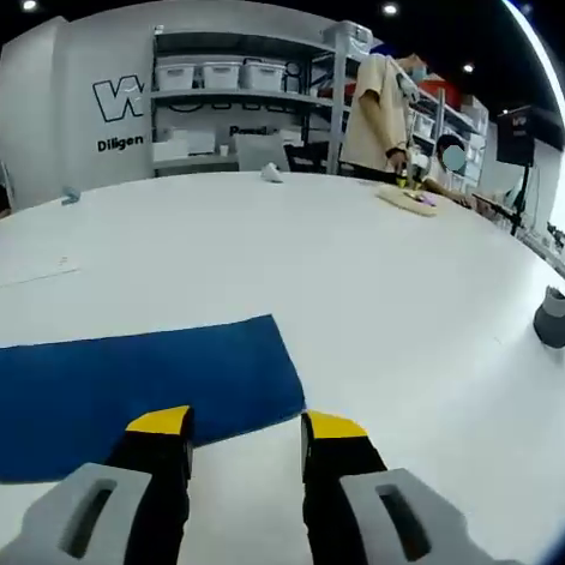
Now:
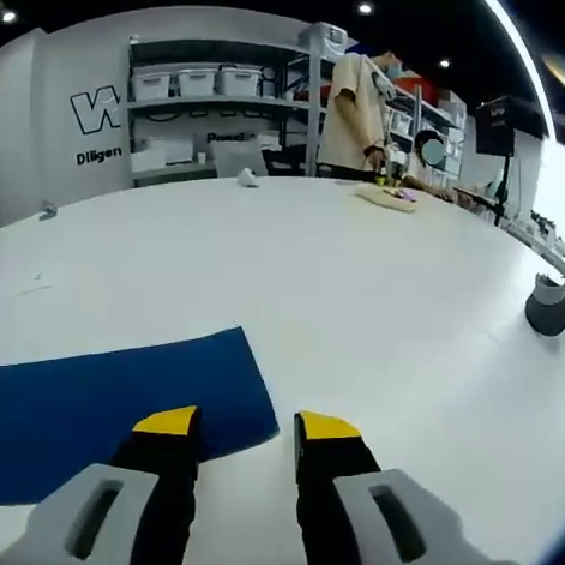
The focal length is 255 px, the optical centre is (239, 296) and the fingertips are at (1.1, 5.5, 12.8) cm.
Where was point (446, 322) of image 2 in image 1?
[458, 325]
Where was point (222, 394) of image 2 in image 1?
[244, 377]
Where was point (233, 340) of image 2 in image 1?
[263, 326]
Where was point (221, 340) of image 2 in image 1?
[251, 325]
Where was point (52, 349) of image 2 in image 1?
[76, 330]
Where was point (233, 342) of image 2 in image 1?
[263, 328]
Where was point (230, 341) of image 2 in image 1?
[261, 327]
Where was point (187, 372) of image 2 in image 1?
[213, 355]
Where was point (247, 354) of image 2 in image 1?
[277, 339]
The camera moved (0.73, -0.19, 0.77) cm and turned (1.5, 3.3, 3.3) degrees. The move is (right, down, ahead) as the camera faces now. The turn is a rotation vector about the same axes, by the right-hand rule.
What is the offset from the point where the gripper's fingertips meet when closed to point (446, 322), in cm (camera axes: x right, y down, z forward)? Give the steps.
Match in image 1: (458, 325)
Lens distortion: too large to triangulate
Depth: about 19.8 cm
Right of the camera: about 21.5 cm
Down from the camera: about 2.6 cm
From the fingertips = (right, down, depth) - fingertips = (21.5, 2.6, 19.8) - (1.1, 5.5, 12.8) = (20.4, -2.9, 7.0) cm
If I closed now, would that point be between the fingertips? no
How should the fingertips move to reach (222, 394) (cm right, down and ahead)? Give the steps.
Match in image 1: (244, 377)
Lens distortion: too large to triangulate
Depth: about 14.5 cm
Right of the camera: about -1.0 cm
Down from the camera: about 5.8 cm
From the fingertips = (right, down, depth) - fingertips = (-1.0, 5.8, 14.5) - (1.1, 5.5, 12.8) = (-2.1, 0.3, 1.7) cm
If I closed now, would that point be between the fingertips? no
